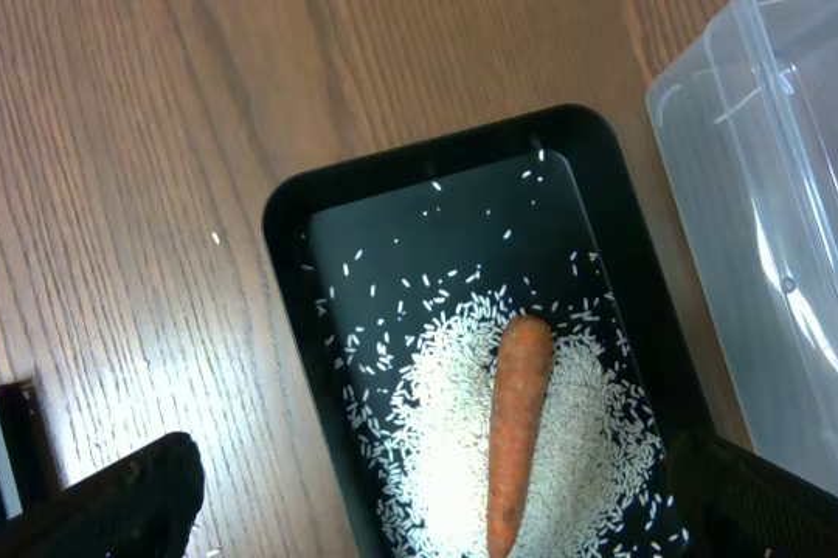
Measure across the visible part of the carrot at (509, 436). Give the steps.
Real span ≈ 2.4 cm
Edge pixels: (491, 434), (536, 440)
Span in pixels = √((536 - 491)² + (440 - 434)²) = 45 px
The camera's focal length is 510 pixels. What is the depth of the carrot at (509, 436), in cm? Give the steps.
Distance from the camera = focal length × real span / span in pixels = 510 × 2.4 / 45 = 27.2 cm
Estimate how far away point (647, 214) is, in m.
0.303
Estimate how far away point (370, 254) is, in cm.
27.9
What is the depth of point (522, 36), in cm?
30.4
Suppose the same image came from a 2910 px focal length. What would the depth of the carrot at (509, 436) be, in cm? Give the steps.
Distance from the camera = focal length × real span / span in pixels = 2910 × 2.4 / 45 = 155.2 cm
